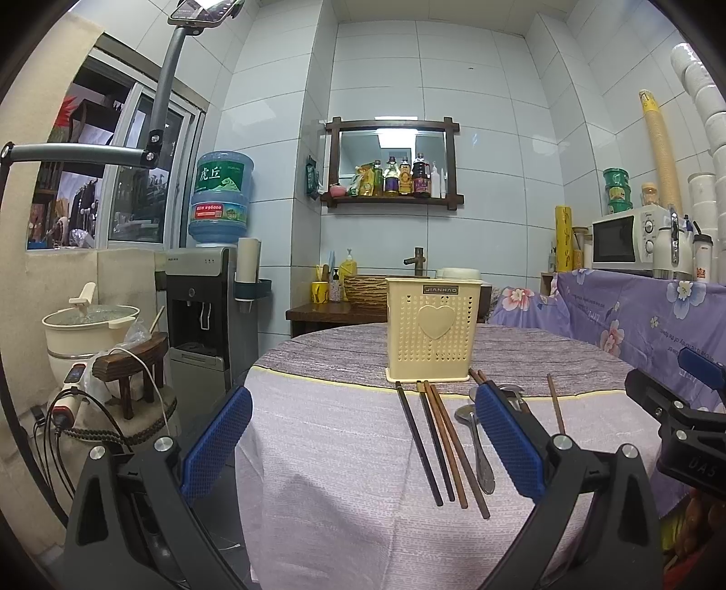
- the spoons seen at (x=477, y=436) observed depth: 25.2 cm
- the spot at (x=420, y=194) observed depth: 131.5 cm
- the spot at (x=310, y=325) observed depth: 112.3 cm
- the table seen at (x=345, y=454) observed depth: 23.2 cm
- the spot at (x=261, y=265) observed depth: 116.3 cm
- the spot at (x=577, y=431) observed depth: 22.1 cm
